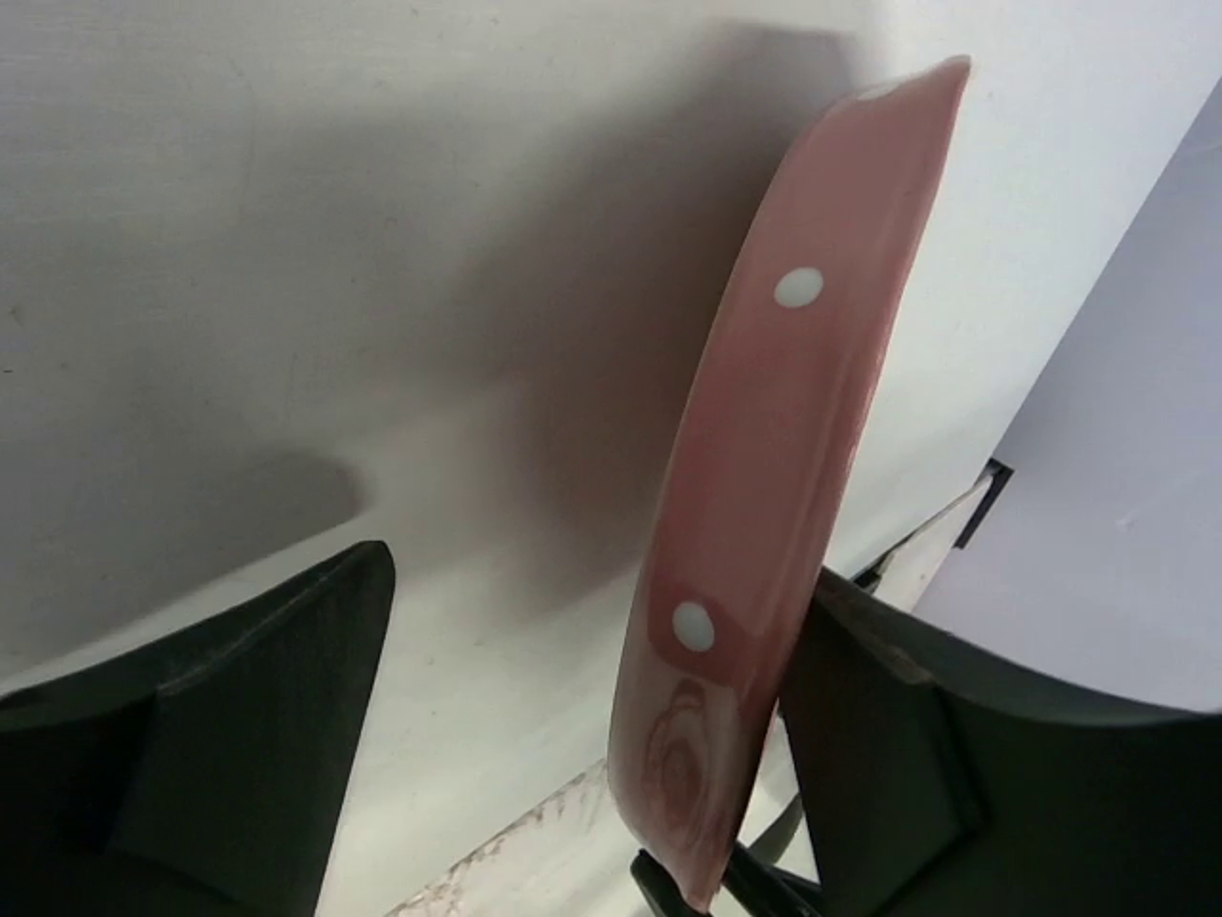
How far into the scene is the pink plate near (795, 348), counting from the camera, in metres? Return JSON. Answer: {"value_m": 0.108}
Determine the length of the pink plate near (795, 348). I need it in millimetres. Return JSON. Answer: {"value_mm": 128}
